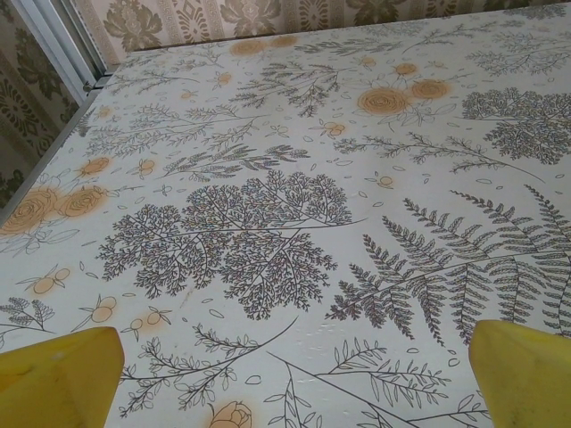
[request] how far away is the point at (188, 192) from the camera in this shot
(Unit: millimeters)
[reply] 240
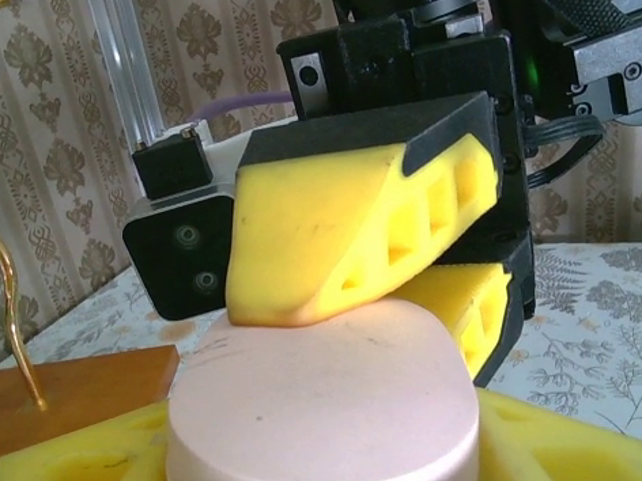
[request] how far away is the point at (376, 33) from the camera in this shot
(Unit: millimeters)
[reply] 137
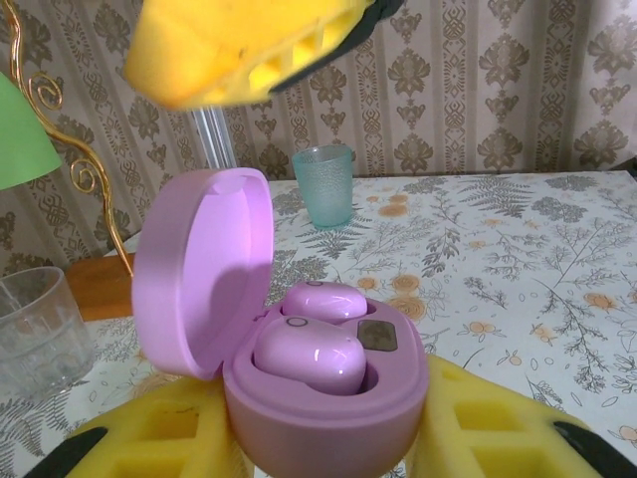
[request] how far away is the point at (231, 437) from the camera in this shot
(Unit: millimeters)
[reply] 67
